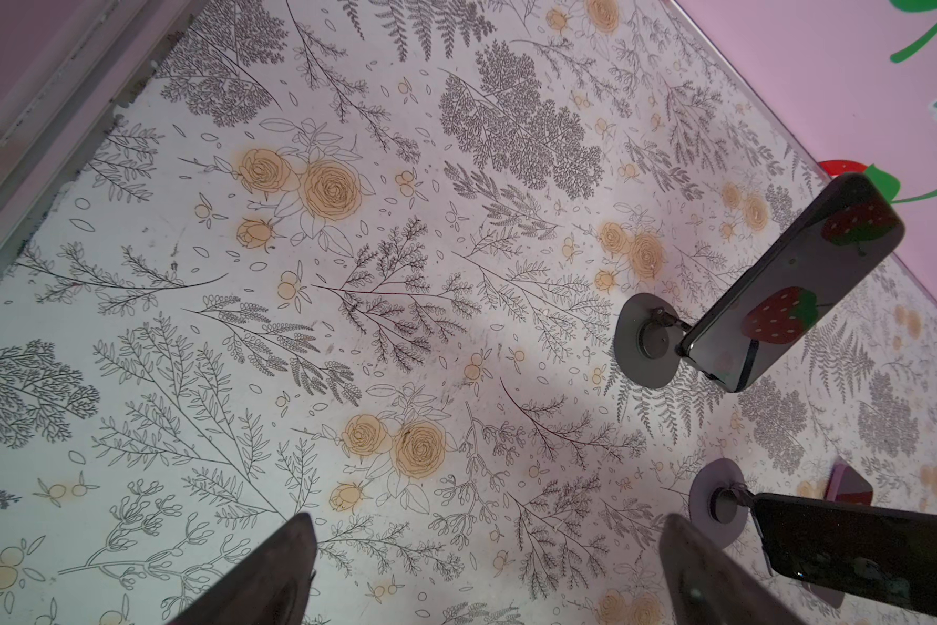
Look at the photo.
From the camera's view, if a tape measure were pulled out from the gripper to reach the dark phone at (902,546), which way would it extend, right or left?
right
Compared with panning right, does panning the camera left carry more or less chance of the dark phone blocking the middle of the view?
less
